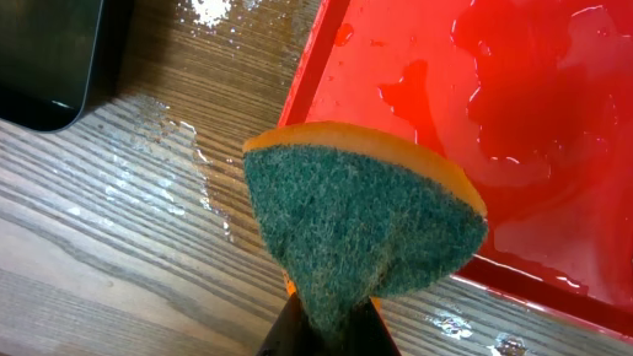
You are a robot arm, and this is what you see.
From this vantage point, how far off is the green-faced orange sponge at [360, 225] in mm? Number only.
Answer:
77
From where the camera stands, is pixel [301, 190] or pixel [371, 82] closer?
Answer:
pixel [301, 190]
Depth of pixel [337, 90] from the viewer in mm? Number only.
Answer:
229
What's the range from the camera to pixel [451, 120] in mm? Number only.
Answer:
230
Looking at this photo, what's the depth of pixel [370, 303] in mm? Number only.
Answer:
84
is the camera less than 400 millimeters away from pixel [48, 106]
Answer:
yes
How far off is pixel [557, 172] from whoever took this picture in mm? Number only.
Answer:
235
